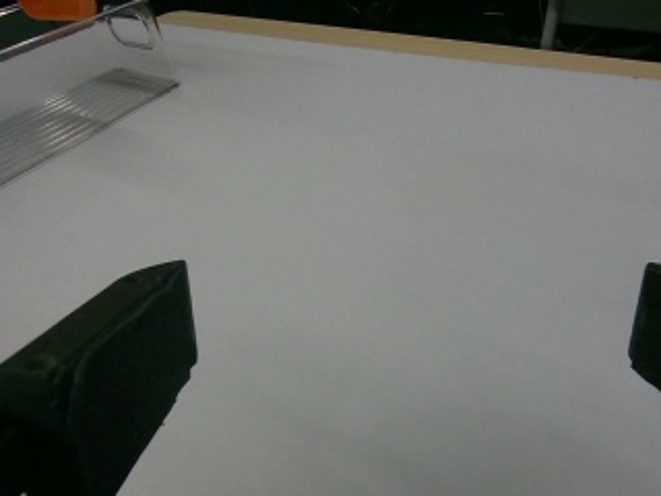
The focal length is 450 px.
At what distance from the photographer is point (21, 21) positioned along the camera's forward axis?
0.380 meters

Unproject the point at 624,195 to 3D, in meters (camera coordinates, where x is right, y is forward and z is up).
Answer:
(0.163, 0.235, 0.029)

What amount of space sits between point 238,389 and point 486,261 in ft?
0.420

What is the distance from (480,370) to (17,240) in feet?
0.883

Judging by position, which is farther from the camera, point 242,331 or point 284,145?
point 284,145

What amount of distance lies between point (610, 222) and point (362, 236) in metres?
0.130

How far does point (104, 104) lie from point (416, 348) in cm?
35.1

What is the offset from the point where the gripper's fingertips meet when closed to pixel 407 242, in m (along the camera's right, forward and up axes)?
(0.022, 0.121, 0.009)

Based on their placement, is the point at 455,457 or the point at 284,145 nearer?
the point at 455,457

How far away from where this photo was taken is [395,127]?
0.317 meters

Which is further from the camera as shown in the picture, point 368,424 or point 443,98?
point 443,98

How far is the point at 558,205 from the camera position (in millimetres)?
236

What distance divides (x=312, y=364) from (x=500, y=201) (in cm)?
13.9

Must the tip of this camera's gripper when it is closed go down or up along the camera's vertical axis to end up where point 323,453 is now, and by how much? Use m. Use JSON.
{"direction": "down", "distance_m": 0.068}

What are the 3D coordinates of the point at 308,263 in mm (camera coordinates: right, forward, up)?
(-10, 232, -8)

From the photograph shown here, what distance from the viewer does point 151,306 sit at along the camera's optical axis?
3.01 inches

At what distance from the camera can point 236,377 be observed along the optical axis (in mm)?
191

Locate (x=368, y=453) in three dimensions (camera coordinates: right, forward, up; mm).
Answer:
(14, 160, -74)

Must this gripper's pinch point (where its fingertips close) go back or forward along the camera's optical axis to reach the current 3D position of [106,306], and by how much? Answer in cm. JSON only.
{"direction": "back", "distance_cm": 3.8}

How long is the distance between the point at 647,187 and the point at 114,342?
273 millimetres

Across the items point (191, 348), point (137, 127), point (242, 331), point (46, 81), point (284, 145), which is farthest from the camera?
point (46, 81)

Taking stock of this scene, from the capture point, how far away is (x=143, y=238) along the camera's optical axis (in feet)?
0.867

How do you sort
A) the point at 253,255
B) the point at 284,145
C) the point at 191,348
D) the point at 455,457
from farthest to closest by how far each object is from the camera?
the point at 284,145 > the point at 253,255 > the point at 455,457 > the point at 191,348

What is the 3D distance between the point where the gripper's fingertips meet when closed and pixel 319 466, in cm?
8.9

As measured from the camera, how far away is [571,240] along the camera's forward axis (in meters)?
0.217

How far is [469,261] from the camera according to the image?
21.7cm

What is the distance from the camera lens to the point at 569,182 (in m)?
0.248
